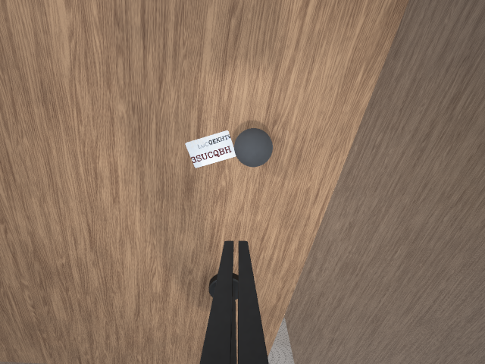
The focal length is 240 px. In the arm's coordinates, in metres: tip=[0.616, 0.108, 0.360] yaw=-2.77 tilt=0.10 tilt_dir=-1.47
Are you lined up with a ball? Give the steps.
Ball: at (253, 147)
Spot straight below the gripper: (233, 121)
Gap right in the picture: about 0.032 m
Gap up in the picture: about -0.028 m
Picture right, in the arm's axes = (cos(yaw), sin(yaw)) = (cos(-2.77), sin(-2.77)) = (-0.932, -0.363)
Picture up, in the arm's axes = (-sin(yaw), cos(yaw)) = (0.363, -0.932)
Move = gap right * picture right + gap up * picture up = 0.032 * (-0.932, -0.363) + (-0.028) * (0.363, -0.932) = (-0.040, 0.014) m
New position = tip + move = (0.616, 0.108) + (-0.040, 0.014) = (0.576, 0.122) m
Length of the move = sqrt((-0.040)^2 + 0.014^2) = 0.042 m
Lined up (within 0.02 m)? 0.042 >= 0.02, so no
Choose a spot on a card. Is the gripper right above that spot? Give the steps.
Card: at (211, 148)
Spot straight below the gripper: (233, 121)
Gap right in the picture: about -0.043 m
Gap up in the picture: about -0.053 m
Picture right, in the arm's axes = (cos(yaw), sin(yaw)) = (cos(-2.77), sin(-2.77)) = (-0.932, -0.363)
Picture up, in the arm's axes = (-sin(yaw), cos(yaw)) = (0.363, -0.932)
Move = gap right * picture right + gap up * picture up = -0.043 * (-0.932, -0.363) + (-0.053) * (0.363, -0.932) = (0.021, 0.065) m
New position = tip + move = (0.616, 0.108) + (0.021, 0.065) = (0.637, 0.173) m
Length of the move = sqrt(0.021^2 + 0.065^2) = 0.068 m
Lined up (within 0.02 m)? 0.068 >= 0.02, so no
